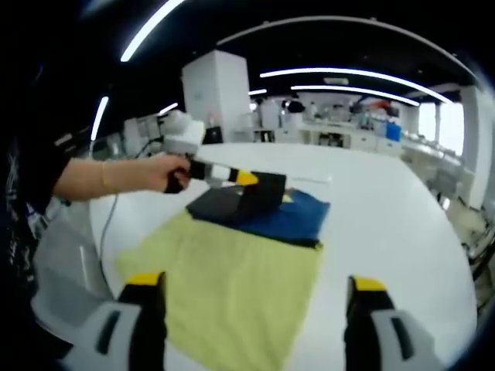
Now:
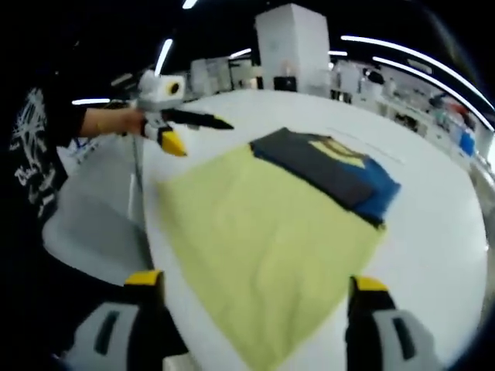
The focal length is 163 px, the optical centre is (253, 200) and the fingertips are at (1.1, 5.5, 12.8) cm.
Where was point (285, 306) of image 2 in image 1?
[257, 337]
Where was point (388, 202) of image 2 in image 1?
[320, 222]
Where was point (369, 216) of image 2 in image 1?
[305, 241]
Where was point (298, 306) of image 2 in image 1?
[269, 333]
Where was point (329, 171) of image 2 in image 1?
[261, 214]
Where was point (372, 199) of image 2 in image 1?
[304, 226]
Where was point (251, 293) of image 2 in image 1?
[225, 331]
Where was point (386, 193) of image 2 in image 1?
[316, 215]
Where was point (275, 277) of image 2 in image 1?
[239, 317]
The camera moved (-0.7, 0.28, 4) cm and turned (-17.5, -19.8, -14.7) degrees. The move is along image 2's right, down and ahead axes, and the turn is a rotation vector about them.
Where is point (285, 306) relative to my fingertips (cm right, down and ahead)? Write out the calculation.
Match in image 1: (257, 337)
Lens distortion: too large to triangulate
Depth ≈ 13.8 cm
Right of the camera ≈ 3.3 cm
Down from the camera ≈ 10.9 cm
Offset = (right, down, depth) - fingertips = (3.3, 10.9, 13.8) - (1.1, 5.5, 12.8) = (2.2, 5.4, 1.0) cm
Between the fingers? no
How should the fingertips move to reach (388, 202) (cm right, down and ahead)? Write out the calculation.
Match in image 1: (320, 222)
Lens distortion: too large to triangulate
Depth ≈ 20.6 cm
Right of the camera ≈ 22.8 cm
Down from the camera ≈ 0.3 cm
Offset = (right, down, depth) - fingertips = (22.8, 0.3, 20.6) - (1.1, 5.5, 12.8) = (21.7, -5.2, 7.8) cm
Between the fingers? no
